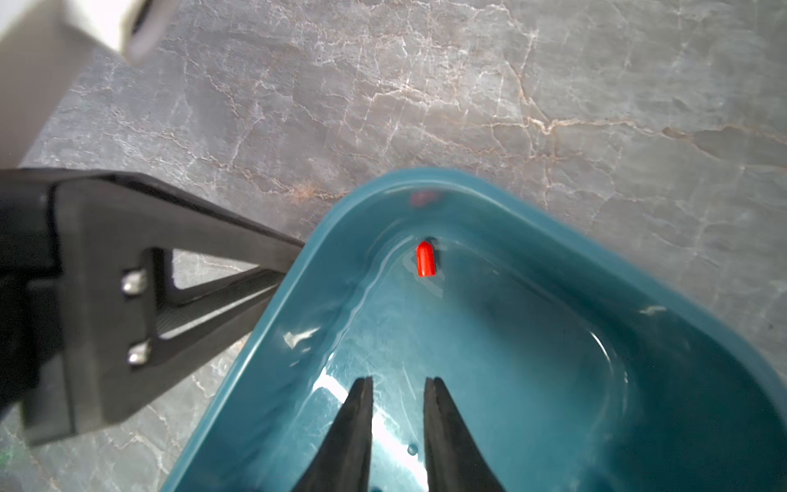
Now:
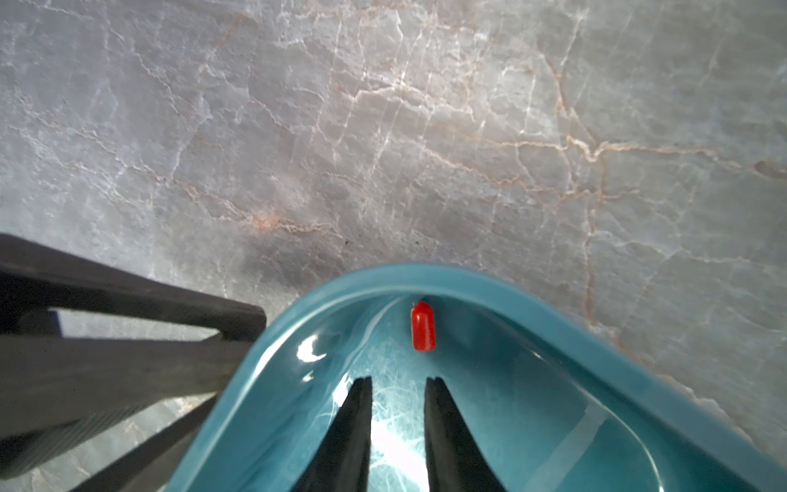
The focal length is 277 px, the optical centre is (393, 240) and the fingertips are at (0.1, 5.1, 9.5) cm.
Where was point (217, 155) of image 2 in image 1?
[267, 145]
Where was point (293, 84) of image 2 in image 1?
[326, 91]
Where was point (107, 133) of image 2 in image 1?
[182, 133]
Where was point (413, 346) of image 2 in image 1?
[419, 277]
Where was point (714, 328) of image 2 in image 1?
[644, 250]
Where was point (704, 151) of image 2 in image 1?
[626, 122]
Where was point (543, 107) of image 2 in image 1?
[510, 98]
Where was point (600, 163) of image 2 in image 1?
[552, 135]
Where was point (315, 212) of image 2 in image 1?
[342, 182]
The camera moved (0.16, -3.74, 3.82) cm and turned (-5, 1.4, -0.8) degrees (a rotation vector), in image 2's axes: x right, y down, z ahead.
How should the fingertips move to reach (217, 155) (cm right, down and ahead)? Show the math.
In image 1: (267, 145)
Lens distortion: small
Without the rotation = (267, 145) rotated by (5, -1.4, 0.8) degrees = (256, 114)
Disparity in y = 114 - 155 = -41 px
Pixels from centre = 114 - 240 = -126 px
Depth = (focal length * move down - pixels from centre * move ahead) / disparity = (277 * (-3.74) - (-126) * 3.82) / (-41) = (-1035.98 - (-481.32)) / (-41) = -554.66 / (-41) = 13.5 cm
Right of the camera ≈ -8.6 cm
Down from the camera ≈ -3.9 cm
From the fingertips = (right, down, depth) - fingertips = (-8.6, -3.9, 13.5) - (0.1, 5.1, 9.5) = (-8.7, -9.0, 4.0) cm
Between the fingers? no
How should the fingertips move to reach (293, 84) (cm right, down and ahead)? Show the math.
In image 1: (326, 91)
Lens distortion: small, but non-square pixels can throw off triangulation
Depth by eye ≈ 13.7 cm
Right of the camera ≈ -5.0 cm
Down from the camera ≈ -7.2 cm
From the fingertips = (right, down, depth) - fingertips = (-5.0, -7.2, 13.7) - (0.1, 5.1, 9.5) = (-5.1, -12.3, 4.2) cm
Between the fingers? no
